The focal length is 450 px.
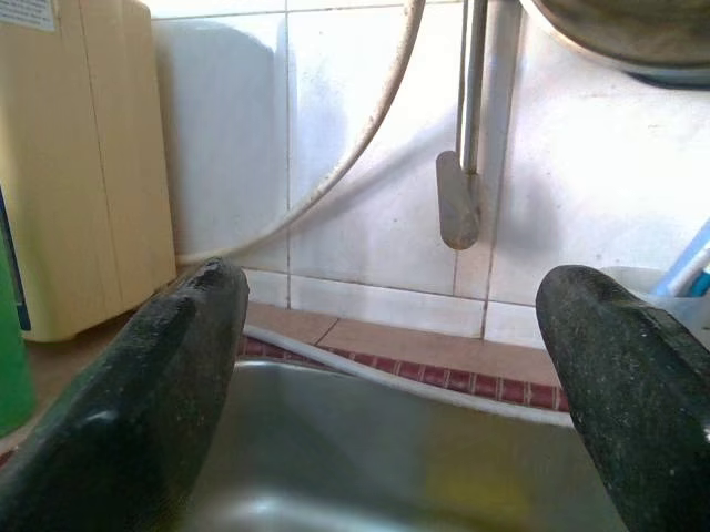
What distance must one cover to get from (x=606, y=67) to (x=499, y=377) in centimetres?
24.2

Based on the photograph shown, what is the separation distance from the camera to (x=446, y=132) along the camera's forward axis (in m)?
0.367

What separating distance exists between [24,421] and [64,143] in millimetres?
185

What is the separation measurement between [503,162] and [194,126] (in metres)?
0.289

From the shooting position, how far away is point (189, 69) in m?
0.423

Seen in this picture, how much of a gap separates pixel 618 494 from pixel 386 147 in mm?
341

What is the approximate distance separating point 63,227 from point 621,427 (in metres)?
0.351

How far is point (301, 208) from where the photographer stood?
15.79 inches

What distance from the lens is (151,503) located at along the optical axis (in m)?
0.060

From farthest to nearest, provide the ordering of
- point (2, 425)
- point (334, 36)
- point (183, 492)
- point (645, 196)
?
point (334, 36) > point (645, 196) > point (2, 425) > point (183, 492)

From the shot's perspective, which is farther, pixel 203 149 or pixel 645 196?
pixel 203 149

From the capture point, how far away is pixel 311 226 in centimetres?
42.3

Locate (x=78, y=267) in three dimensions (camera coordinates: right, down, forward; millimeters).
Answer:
(-203, 5, 327)

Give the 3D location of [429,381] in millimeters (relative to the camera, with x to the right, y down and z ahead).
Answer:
(56, 91, 335)

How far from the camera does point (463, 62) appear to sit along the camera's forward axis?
327mm

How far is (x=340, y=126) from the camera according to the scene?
15.50 inches

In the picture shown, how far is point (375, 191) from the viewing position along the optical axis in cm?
39.7

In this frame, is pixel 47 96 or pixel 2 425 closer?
pixel 2 425

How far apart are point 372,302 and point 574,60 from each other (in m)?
0.255

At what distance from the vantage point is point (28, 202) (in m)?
0.289

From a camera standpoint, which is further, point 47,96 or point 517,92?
point 517,92

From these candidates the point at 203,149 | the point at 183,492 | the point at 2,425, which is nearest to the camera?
the point at 183,492

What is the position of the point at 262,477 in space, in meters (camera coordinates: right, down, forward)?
(-0.077, 0.180, 0.369)
